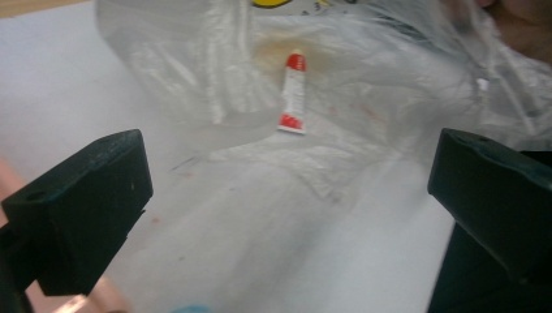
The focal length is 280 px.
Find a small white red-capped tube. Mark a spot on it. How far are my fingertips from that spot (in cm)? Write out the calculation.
Where the fingertips would meet: pixel (288, 144), depth: about 10.8 cm
Small white red-capped tube: pixel (292, 120), depth: about 28.3 cm
Ahead = object depth - fingertip depth = 28.3 - 10.8 = 17.5 cm
Right of the fingertips: about 1.1 cm
Down from the fingertips: about -3.1 cm
Distance = sqrt(ahead^2 + right^2 + down^2) = sqrt(17.5^2 + 1.1^2 + (-3.1)^2) = 17.8 cm
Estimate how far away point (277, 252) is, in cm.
19.8
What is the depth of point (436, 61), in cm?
42.7
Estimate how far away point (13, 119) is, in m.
0.23
